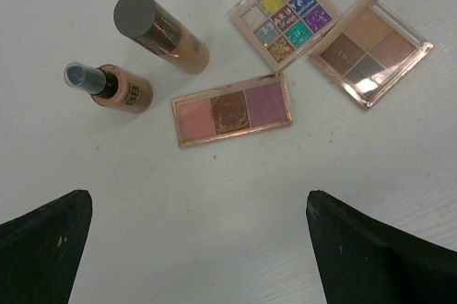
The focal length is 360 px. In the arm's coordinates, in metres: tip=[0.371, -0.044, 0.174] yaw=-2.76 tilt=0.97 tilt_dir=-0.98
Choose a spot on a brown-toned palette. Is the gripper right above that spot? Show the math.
Brown-toned palette: pixel (371, 48)
Spot straight below the gripper: (264, 186)
Offset right in the picture: about 0.090 m
Offset up in the picture: about 0.112 m
Picture right, in the arm's axes = (cos(yaw), sin(yaw)) = (cos(-2.76), sin(-2.76)) = (-0.928, -0.372)
Picture up, in the arm's axes = (-sin(yaw), cos(yaw)) = (0.372, -0.928)
Move = offset right * picture right + offset up * picture up = 0.090 * (-0.928, -0.372) + 0.112 * (0.372, -0.928) = (-0.042, -0.137) m
Target = tip + move = (0.371, -0.044) + (-0.042, -0.137) = (0.329, -0.181) m
Distance to move = sqrt((-0.042)^2 + (-0.137)^2) = 0.143 m
Lined up (within 0.02 m)? 0.143 >= 0.02, so no
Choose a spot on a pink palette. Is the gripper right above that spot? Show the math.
Pink palette: pixel (252, 105)
Spot straight below the gripper: (264, 186)
Offset right in the picture: about -0.008 m
Offset up in the picture: about 0.071 m
Picture right, in the arm's axes = (cos(yaw), sin(yaw)) = (cos(-2.76), sin(-2.76)) = (-0.928, -0.372)
Picture up, in the arm's axes = (-sin(yaw), cos(yaw)) = (0.372, -0.928)
Move = offset right * picture right + offset up * picture up = -0.008 * (-0.928, -0.372) + 0.071 * (0.372, -0.928) = (0.034, -0.063) m
Target = tip + move = (0.371, -0.044) + (0.034, -0.063) = (0.405, -0.107) m
Distance to move = sqrt(0.034^2 + (-0.063)^2) = 0.072 m
Lined up (within 0.02 m)? 0.072 >= 0.02, so no
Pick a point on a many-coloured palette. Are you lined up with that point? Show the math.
Many-coloured palette: pixel (286, 15)
Spot straight below the gripper: (264, 186)
Offset right in the picture: about 0.022 m
Offset up in the picture: about 0.147 m
Picture right, in the arm's axes = (cos(yaw), sin(yaw)) = (cos(-2.76), sin(-2.76)) = (-0.928, -0.372)
Picture up, in the arm's axes = (-sin(yaw), cos(yaw)) = (0.372, -0.928)
Move = offset right * picture right + offset up * picture up = 0.022 * (-0.928, -0.372) + 0.147 * (0.372, -0.928) = (0.034, -0.145) m
Target = tip + move = (0.371, -0.044) + (0.034, -0.145) = (0.405, -0.189) m
Distance to move = sqrt(0.034^2 + (-0.145)^2) = 0.149 m
Lined up (within 0.02 m)? 0.149 >= 0.02, so no
